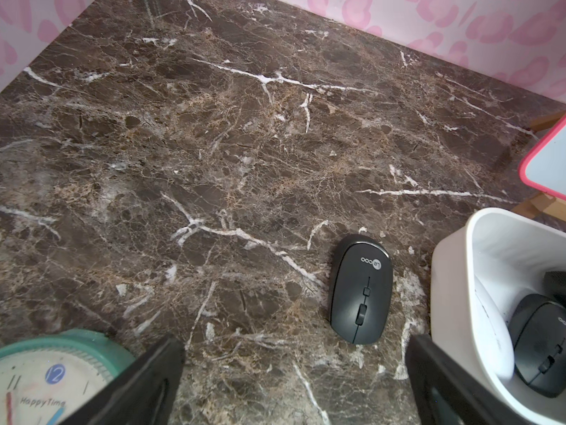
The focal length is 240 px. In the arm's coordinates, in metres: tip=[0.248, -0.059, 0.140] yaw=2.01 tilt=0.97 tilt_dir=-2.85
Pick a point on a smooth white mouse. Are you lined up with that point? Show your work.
Smooth white mouse: at (492, 335)
Spot straight below the gripper: (263, 345)
Offset right in the image: about 0.205 m
Offset up in the image: about 0.008 m
Image right, in the arm's axes = (cos(yaw), sin(yaw)) = (cos(2.01), sin(2.01)) = (-0.425, 0.905)
Image up, in the arm's axes = (-sin(yaw), cos(yaw)) = (-0.905, -0.425)
Move = offset right * image right + offset up * image up = 0.205 * (-0.425, 0.905) + 0.008 * (-0.905, -0.425) = (-0.094, 0.182) m
Target = tip + move = (0.248, -0.059) + (-0.094, 0.182) = (0.154, 0.123) m
Length of the move = sqrt((-0.094)^2 + 0.182^2) = 0.205 m
Lined up (within 0.02 m)? 0.205 >= 0.02, so no
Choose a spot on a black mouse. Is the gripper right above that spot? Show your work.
Black mouse: at (360, 291)
Spot straight below the gripper: (263, 345)
Offset right in the image: about 0.082 m
Offset up in the image: about 0.041 m
Image right, in the arm's axes = (cos(yaw), sin(yaw)) = (cos(2.01), sin(2.01)) = (-0.425, 0.905)
Image up, in the arm's axes = (-sin(yaw), cos(yaw)) = (-0.905, -0.425)
Move = offset right * image right + offset up * image up = 0.082 * (-0.425, 0.905) + 0.041 * (-0.905, -0.425) = (-0.072, 0.057) m
Target = tip + move = (0.248, -0.059) + (-0.072, 0.057) = (0.176, -0.002) m
Length of the move = sqrt((-0.072)^2 + 0.057^2) = 0.092 m
Lined up (within 0.02 m)? 0.092 >= 0.02, so no
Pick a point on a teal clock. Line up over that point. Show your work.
Teal clock: at (27, 384)
Spot straight below the gripper: (263, 345)
Offset right in the image: about -0.145 m
Offset up in the image: about -0.020 m
Image right, in the arm's axes = (cos(yaw), sin(yaw)) = (cos(2.01), sin(2.01)) = (-0.425, 0.905)
Image up, in the arm's axes = (-sin(yaw), cos(yaw)) = (-0.905, -0.425)
Move = offset right * image right + offset up * image up = -0.145 * (-0.425, 0.905) + (-0.020) * (-0.905, -0.425) = (0.080, -0.123) m
Target = tip + move = (0.248, -0.059) + (0.080, -0.123) = (0.328, -0.182) m
Length of the move = sqrt(0.080^2 + (-0.123)^2) = 0.147 m
Lined up to begin with (within 0.02 m)? 0.147 >= 0.02, so no
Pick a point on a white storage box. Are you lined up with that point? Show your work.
White storage box: at (504, 248)
Spot straight below the gripper: (263, 345)
Offset right in the image: about 0.271 m
Offset up in the image: about 0.093 m
Image right, in the arm's axes = (cos(yaw), sin(yaw)) = (cos(2.01), sin(2.01)) = (-0.425, 0.905)
Image up, in the arm's axes = (-sin(yaw), cos(yaw)) = (-0.905, -0.425)
Move = offset right * image right + offset up * image up = 0.271 * (-0.425, 0.905) + 0.093 * (-0.905, -0.425) = (-0.199, 0.206) m
Target = tip + move = (0.248, -0.059) + (-0.199, 0.206) = (0.049, 0.147) m
Length of the move = sqrt((-0.199)^2 + 0.206^2) = 0.286 m
Lined up (within 0.02 m)? 0.286 >= 0.02, so no
